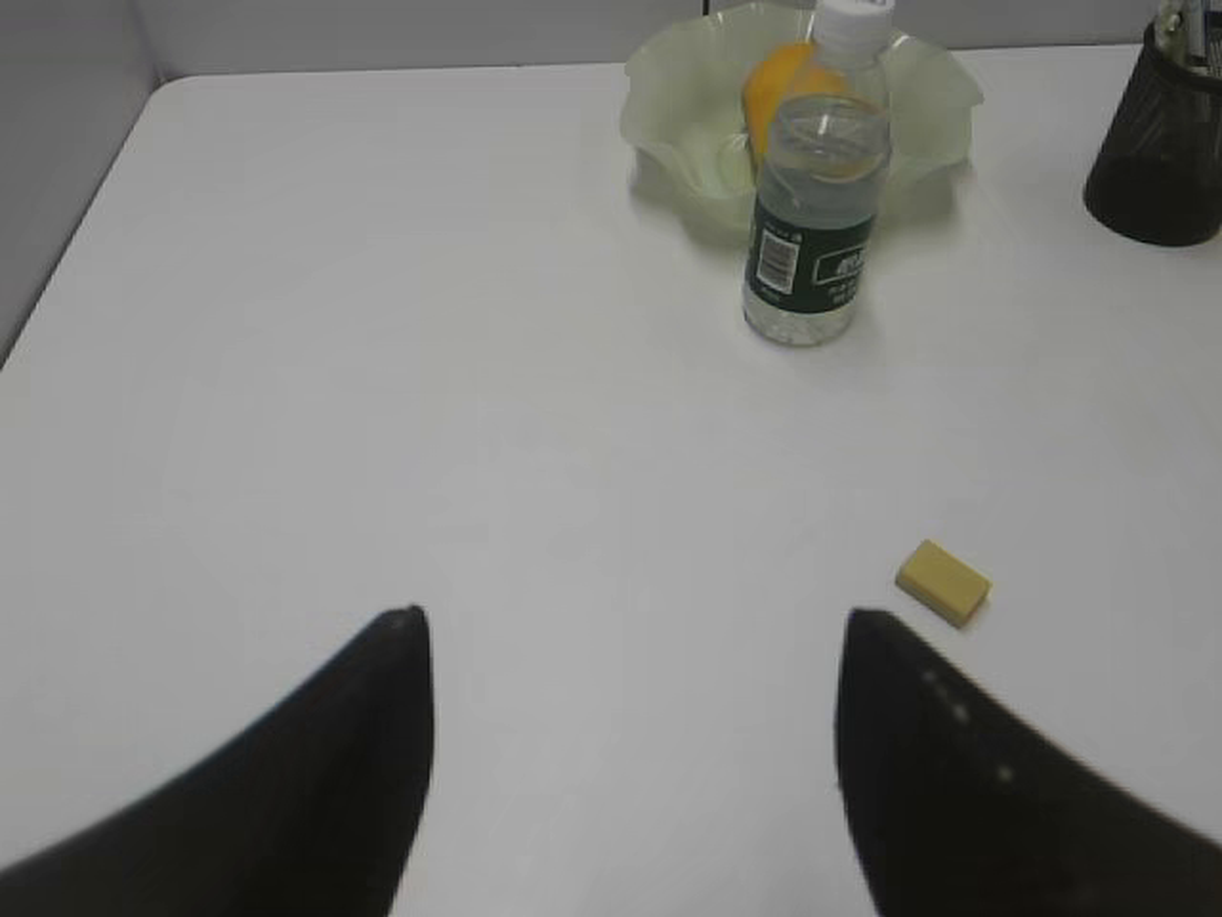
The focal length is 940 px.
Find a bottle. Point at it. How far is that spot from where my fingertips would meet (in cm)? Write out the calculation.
Where the fingertips would meet: pixel (632, 703), depth ≈ 12.0 cm
Bottle: pixel (821, 176), depth ≈ 41.5 cm
Ahead = object depth - fingertip depth = 41.5 - 12.0 = 29.5 cm
Right of the fingertips ≈ 9.0 cm
Down from the fingertips ≈ -14.5 cm
Total distance = sqrt(ahead^2 + right^2 + down^2) = sqrt(29.5^2 + 9.0^2 + (-14.5)^2) = 34.1 cm
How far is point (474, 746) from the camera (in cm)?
34.8
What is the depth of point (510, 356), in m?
0.486
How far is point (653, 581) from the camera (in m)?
0.394
